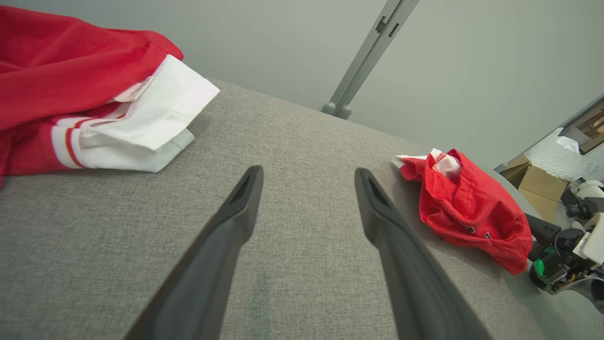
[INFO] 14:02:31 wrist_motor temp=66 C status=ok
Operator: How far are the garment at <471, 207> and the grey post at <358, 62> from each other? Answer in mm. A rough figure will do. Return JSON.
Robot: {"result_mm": 420}
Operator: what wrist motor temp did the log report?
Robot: The log reported a wrist motor temp of 66 C.
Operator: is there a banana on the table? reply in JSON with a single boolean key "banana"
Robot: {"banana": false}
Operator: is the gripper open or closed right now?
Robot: The gripper is open.
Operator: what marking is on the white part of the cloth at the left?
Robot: It has red stripes.
